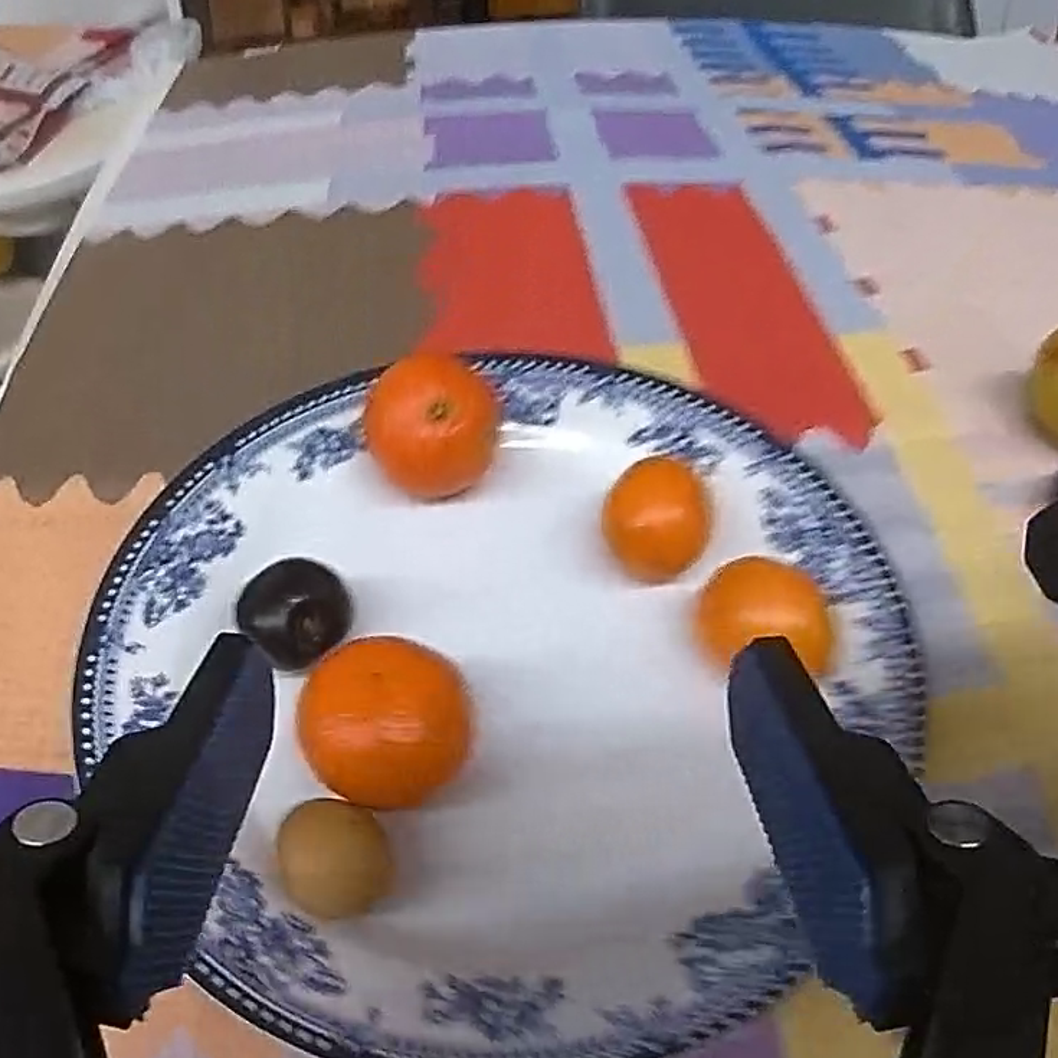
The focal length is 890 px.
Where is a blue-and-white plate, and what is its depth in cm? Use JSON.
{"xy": [586, 911], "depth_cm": 17.1}
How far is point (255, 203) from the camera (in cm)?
40.5
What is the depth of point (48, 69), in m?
1.147
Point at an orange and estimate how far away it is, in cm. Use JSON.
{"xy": [386, 710], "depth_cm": 17.7}
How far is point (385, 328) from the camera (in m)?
0.329
